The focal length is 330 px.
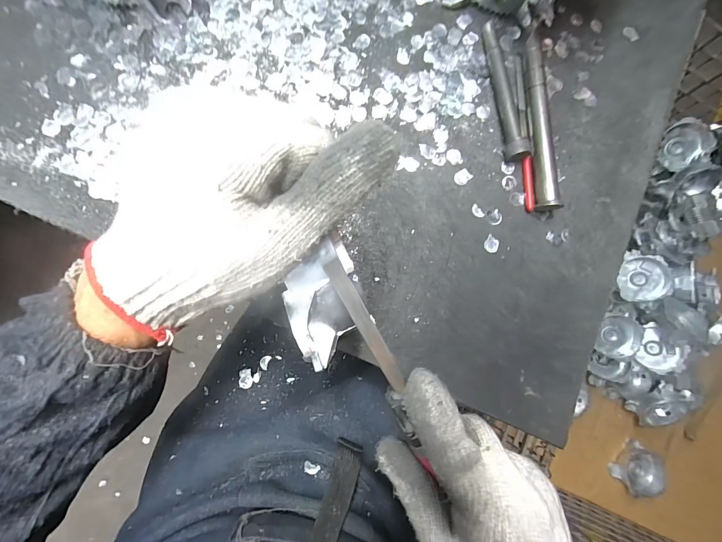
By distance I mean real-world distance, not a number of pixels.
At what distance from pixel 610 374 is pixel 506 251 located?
0.945 metres

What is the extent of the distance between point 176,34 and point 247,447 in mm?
393

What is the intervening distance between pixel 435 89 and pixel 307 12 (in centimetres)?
15.1

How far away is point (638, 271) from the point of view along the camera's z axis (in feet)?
3.168

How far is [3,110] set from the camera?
28.5cm

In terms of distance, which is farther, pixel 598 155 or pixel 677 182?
pixel 677 182

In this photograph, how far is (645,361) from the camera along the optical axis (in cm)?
97.2

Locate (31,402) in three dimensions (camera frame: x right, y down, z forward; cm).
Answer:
(-15.2, 6.1, 15.1)

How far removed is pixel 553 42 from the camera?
0.365m

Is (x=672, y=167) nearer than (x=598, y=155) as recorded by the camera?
No

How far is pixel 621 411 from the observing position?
3.305 ft

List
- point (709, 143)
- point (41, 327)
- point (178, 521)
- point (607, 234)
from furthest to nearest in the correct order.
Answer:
point (709, 143)
point (607, 234)
point (178, 521)
point (41, 327)

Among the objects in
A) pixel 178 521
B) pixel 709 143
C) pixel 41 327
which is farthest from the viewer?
pixel 709 143

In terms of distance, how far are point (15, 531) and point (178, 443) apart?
0.135 metres

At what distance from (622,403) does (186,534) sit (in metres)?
1.213

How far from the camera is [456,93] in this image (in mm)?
342

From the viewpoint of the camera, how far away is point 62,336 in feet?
0.498

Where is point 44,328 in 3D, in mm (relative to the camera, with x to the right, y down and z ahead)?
(-148, 27, 153)

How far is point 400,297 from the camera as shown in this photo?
0.313 metres

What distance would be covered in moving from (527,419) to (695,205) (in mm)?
1005

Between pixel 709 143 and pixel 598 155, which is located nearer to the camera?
pixel 598 155

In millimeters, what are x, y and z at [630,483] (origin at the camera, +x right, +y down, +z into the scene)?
(807, 636, 976)

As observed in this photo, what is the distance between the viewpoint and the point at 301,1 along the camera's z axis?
1.091 feet
